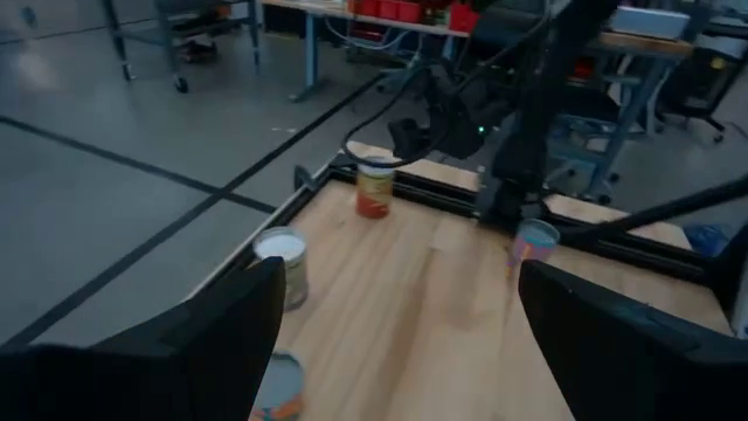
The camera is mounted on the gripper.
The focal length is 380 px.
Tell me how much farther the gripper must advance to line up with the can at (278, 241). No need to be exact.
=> 361 mm.
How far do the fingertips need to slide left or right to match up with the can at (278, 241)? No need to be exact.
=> 140 mm left.
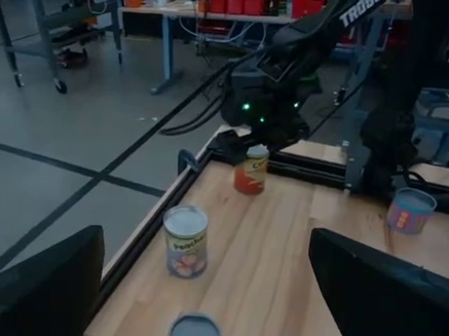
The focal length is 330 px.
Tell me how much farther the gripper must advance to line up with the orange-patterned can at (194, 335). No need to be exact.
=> 223 mm.
